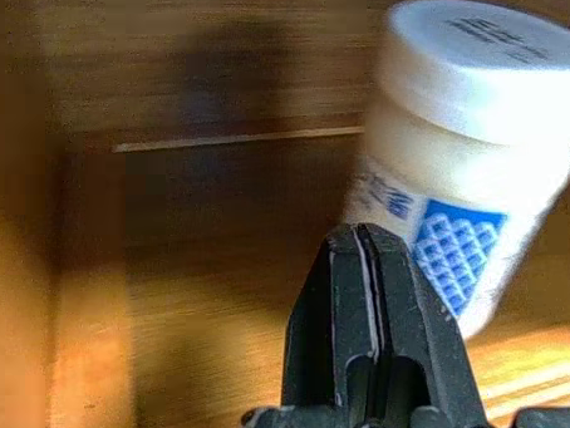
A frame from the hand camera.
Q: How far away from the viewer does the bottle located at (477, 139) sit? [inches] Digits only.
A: 4.5
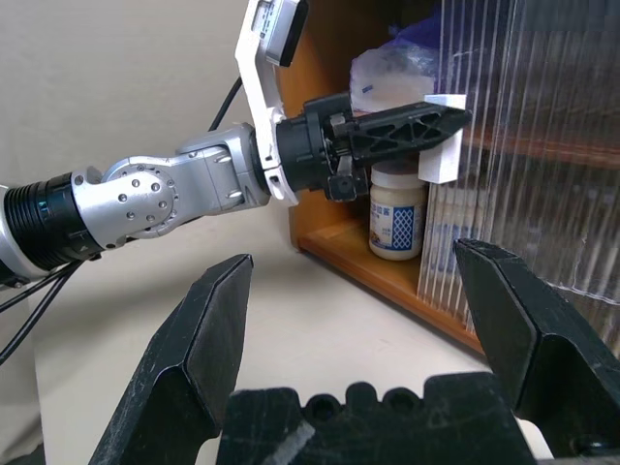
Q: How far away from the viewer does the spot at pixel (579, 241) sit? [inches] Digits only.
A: 8.2
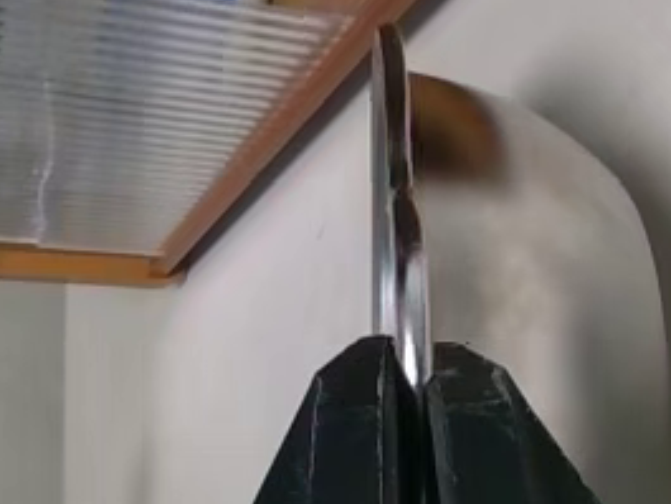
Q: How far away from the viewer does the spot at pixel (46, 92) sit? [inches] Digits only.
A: 12.0
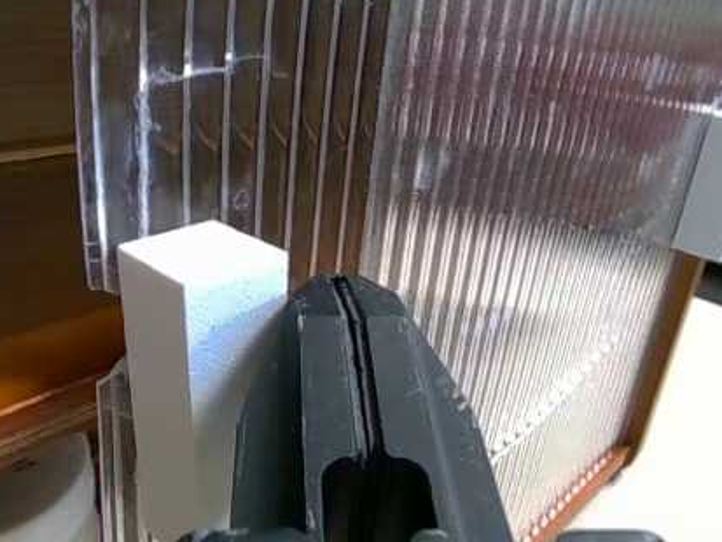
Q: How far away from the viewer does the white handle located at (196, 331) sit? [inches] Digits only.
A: 3.6
